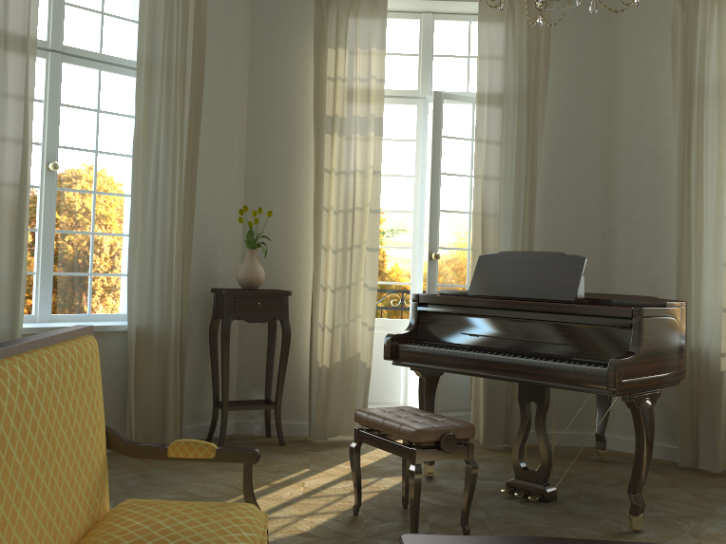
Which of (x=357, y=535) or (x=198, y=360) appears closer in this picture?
(x=357, y=535)

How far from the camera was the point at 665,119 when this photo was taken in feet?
20.5

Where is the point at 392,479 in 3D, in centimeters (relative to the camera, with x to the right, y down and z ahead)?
(18, 129, 527)

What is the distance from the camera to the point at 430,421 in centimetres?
421

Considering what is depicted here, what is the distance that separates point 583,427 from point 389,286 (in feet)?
6.07

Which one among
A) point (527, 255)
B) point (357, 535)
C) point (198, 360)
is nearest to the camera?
point (357, 535)

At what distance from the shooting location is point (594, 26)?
21.4 ft

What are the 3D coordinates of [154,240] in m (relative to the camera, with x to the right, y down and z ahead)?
(-1.42, -0.21, 5.70)

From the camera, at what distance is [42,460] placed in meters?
2.07

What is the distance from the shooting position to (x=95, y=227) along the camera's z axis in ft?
19.4

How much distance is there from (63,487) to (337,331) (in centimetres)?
415

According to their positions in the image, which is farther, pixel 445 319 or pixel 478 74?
pixel 478 74

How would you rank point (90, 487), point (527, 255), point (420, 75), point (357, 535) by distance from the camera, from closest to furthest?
point (90, 487) < point (357, 535) < point (527, 255) < point (420, 75)

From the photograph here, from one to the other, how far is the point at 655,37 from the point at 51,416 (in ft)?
18.1

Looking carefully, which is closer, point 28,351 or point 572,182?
point 28,351

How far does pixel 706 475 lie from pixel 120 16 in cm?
517

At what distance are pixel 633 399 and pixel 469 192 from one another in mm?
2744

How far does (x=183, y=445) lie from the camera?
2.75 meters

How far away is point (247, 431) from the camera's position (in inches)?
254

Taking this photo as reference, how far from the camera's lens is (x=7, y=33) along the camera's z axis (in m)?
4.87

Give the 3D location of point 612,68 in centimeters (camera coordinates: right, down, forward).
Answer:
(193, -157, 653)

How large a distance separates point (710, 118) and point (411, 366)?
9.12ft

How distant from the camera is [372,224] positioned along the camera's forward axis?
631cm
